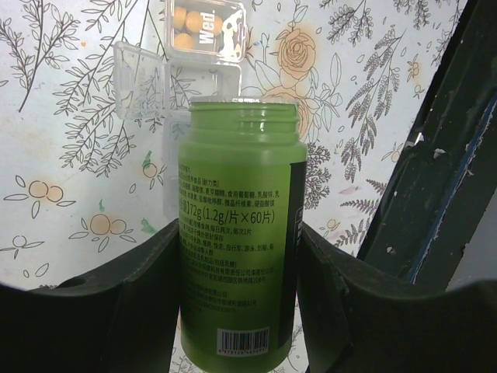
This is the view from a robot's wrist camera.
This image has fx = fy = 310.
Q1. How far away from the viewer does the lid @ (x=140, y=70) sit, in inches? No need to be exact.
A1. 6

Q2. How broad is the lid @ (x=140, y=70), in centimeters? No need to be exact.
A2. 3

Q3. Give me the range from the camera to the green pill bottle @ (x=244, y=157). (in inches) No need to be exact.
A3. 4

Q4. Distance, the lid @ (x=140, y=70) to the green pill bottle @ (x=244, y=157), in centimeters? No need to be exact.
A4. 10

